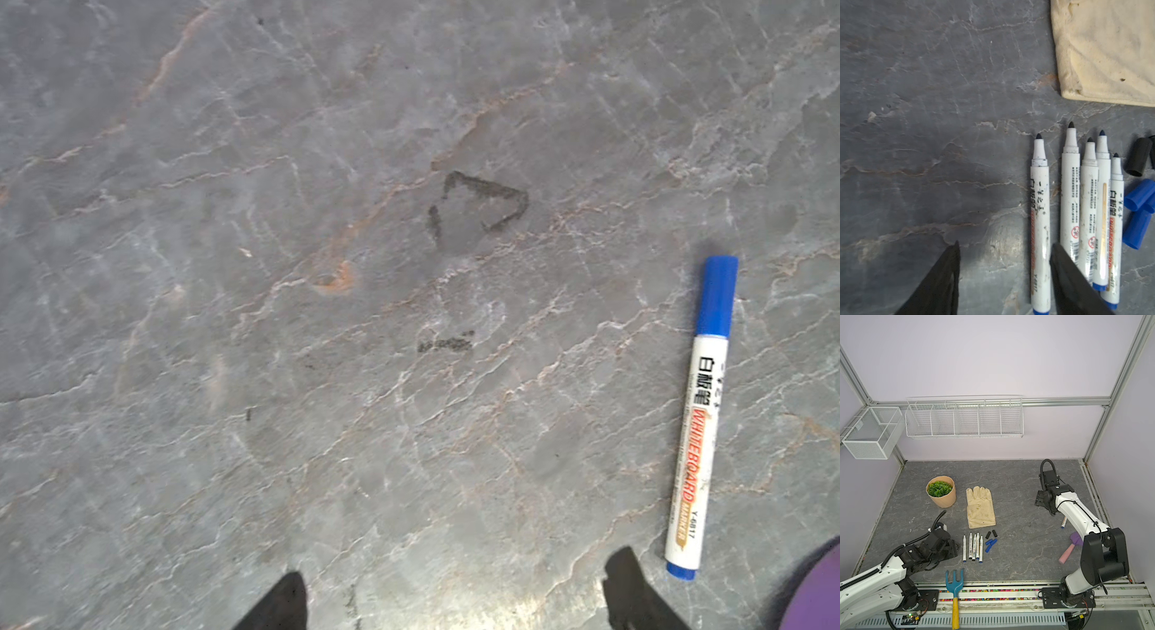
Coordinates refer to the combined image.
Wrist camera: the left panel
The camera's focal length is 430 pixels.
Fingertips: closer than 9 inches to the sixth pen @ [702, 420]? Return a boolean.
True
